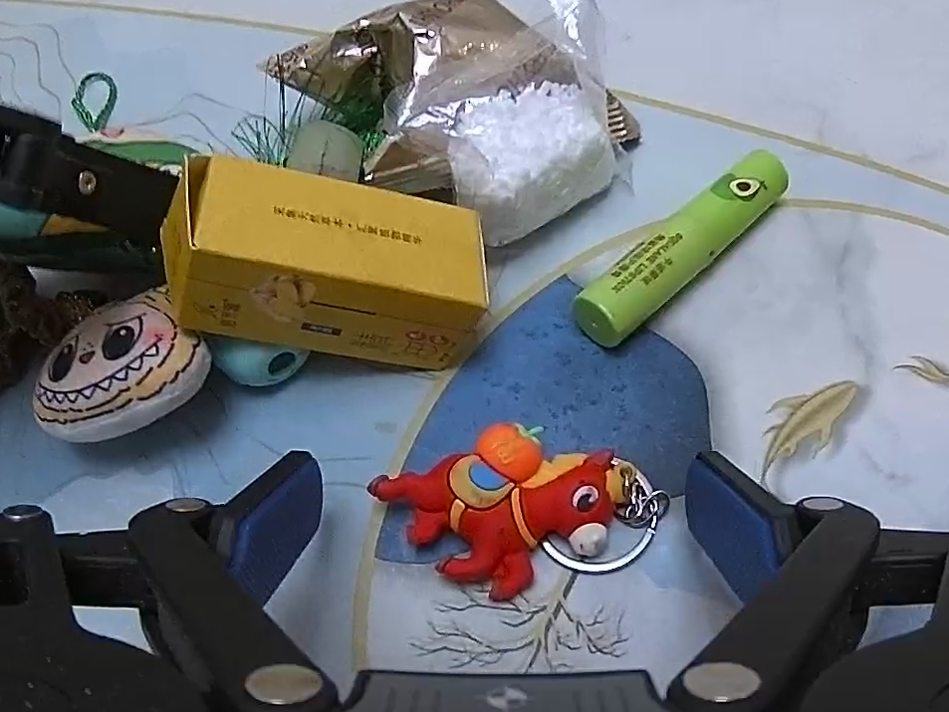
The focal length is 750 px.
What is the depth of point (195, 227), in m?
0.15
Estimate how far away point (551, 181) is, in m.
0.20
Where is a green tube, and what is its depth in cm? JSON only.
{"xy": [681, 244], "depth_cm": 19.7}
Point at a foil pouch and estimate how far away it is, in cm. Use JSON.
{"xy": [402, 50], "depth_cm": 21.0}
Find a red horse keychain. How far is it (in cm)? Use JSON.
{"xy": [502, 505], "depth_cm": 15.9}
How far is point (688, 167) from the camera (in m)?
0.23
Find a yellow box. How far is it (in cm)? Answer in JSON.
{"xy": [323, 259], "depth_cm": 16.1}
